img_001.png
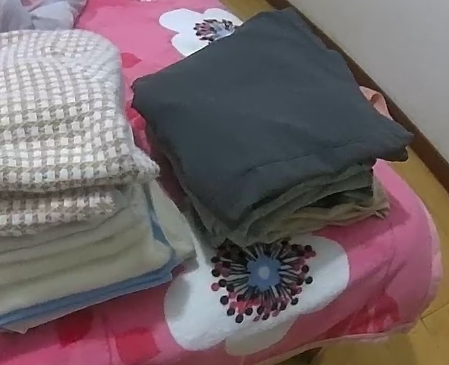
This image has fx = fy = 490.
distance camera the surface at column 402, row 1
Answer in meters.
1.40m
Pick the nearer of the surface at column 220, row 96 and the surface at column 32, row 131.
the surface at column 32, row 131
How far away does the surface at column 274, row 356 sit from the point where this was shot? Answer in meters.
0.68m
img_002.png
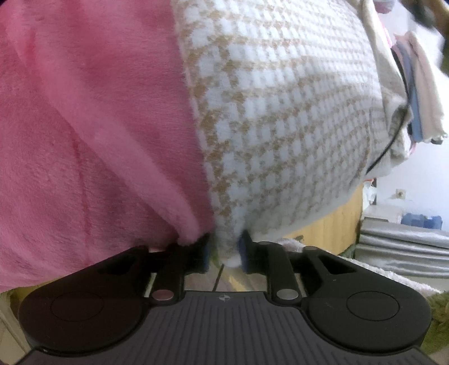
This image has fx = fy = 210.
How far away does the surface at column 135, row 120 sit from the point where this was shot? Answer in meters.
0.09m
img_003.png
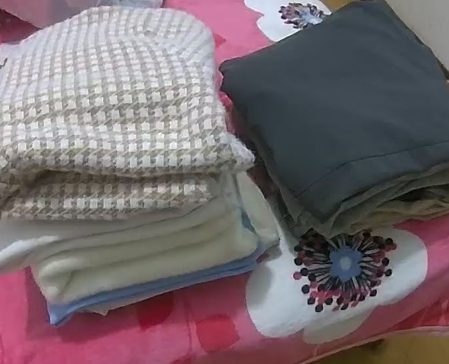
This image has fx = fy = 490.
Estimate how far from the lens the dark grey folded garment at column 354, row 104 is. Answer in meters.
0.51m
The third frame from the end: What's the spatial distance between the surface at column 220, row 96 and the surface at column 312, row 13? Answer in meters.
1.44m
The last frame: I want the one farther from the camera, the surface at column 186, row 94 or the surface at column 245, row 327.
the surface at column 245, row 327
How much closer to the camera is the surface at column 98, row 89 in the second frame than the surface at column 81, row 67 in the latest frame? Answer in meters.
0.38m
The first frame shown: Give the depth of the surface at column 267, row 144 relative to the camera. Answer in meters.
0.51m
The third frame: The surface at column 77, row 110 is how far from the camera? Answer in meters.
0.41m
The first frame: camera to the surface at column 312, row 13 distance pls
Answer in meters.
1.84m
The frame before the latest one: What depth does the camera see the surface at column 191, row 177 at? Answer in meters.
0.11m
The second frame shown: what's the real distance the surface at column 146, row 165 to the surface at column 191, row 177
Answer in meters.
0.02m
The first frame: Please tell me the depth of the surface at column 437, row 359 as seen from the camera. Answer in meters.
1.08m
